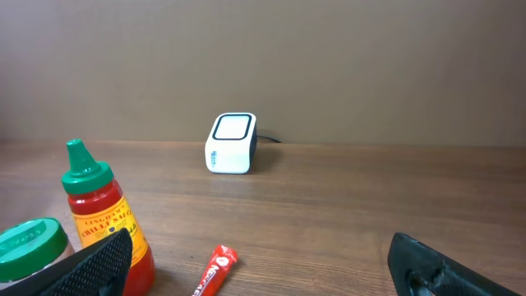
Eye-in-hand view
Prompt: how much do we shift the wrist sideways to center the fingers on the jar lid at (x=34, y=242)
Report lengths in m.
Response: 0.226 m left

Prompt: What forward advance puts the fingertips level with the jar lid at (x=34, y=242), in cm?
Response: About 12.6 cm

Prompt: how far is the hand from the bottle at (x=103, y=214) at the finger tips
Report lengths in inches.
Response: About 8.2 in

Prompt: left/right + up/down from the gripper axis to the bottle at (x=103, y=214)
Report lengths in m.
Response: 0.145 m left, then 0.085 m down

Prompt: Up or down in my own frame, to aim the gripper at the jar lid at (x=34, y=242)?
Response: Down

